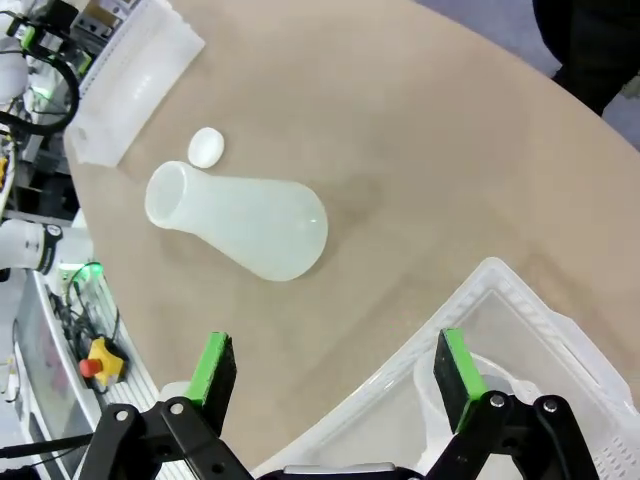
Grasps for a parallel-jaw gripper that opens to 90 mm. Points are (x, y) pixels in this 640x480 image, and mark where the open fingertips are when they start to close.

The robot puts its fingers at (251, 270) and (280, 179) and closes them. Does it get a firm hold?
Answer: No

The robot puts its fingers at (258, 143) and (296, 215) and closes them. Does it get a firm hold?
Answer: No

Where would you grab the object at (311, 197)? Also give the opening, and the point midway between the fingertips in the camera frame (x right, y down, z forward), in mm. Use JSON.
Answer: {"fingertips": [[193, 250], [222, 161]], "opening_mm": 68, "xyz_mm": [-82, -29, 251]}

